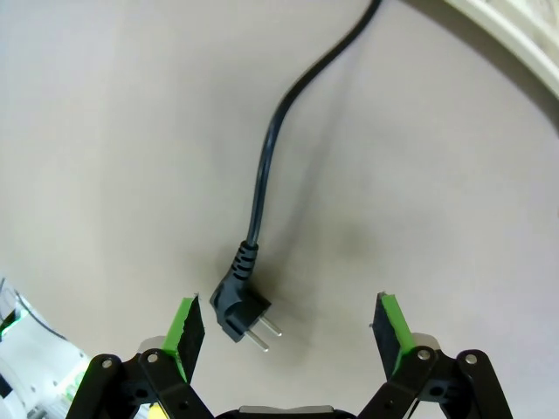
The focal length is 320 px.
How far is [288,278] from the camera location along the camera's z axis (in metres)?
0.216

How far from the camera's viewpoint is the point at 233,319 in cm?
19.6

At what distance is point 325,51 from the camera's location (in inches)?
7.22

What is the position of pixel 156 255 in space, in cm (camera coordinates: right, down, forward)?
(-9.2, 2.9, 22.5)

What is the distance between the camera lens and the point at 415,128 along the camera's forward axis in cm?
18.6

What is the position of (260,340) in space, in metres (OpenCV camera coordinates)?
(-0.013, 0.085, 0.207)

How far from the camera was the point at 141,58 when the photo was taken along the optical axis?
198mm

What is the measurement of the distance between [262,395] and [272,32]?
280 millimetres

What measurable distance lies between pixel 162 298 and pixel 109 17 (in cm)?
23.3

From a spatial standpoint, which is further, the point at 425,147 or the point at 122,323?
the point at 122,323

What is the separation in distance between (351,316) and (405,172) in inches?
4.21

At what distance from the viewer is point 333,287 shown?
0.699 feet

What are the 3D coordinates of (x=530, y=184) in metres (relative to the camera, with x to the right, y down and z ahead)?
(0.184, -0.024, 0.180)

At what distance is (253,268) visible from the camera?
0.713 ft

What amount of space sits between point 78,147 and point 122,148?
0.156 ft

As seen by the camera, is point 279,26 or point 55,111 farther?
point 55,111

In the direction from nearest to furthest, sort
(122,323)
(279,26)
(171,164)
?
1. (279,26)
2. (171,164)
3. (122,323)

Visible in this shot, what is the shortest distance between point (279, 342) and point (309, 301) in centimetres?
4.2

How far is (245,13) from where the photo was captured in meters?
0.184

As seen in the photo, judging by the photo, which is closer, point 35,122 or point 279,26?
point 279,26

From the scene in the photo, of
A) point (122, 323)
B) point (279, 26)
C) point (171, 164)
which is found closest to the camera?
point (279, 26)

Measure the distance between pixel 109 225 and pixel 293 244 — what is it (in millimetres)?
145

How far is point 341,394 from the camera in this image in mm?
231
